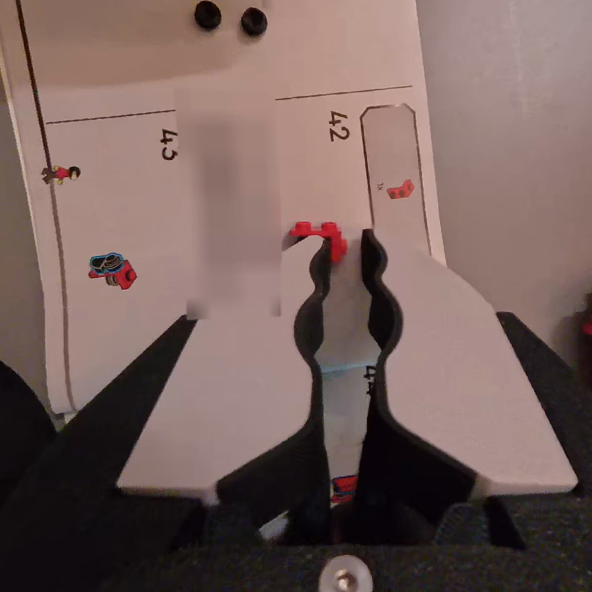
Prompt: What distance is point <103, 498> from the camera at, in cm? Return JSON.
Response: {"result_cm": 6.8}

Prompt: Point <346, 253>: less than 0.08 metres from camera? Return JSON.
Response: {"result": false}

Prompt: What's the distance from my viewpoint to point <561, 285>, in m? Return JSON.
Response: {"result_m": 0.145}

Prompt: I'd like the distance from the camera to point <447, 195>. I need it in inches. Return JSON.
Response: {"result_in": 5.7}

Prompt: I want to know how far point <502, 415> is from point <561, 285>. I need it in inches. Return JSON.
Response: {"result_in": 3.8}

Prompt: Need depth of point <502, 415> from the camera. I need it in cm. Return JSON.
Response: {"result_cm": 7.1}

